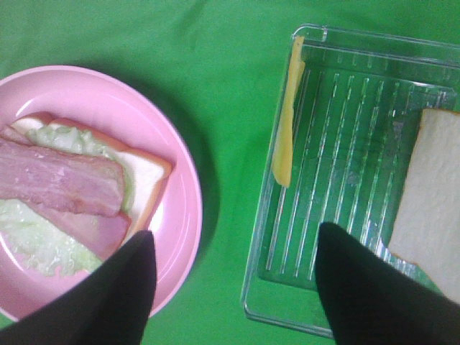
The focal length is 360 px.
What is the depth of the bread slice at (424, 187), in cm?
25.2
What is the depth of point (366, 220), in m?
0.280
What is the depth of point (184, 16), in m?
0.282
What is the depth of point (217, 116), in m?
0.286
